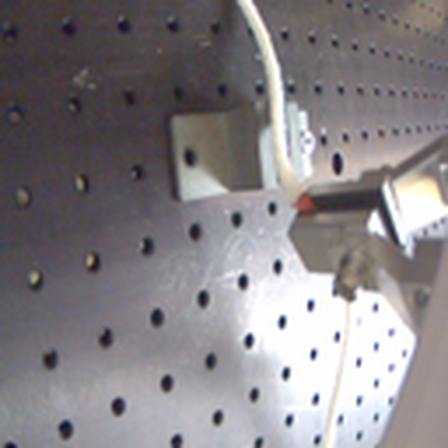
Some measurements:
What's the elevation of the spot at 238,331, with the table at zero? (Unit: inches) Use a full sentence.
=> Measured up from the table, the spot at 238,331 is at 0 in.
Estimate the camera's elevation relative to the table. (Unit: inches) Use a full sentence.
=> The lens's height over the table is 6 in.
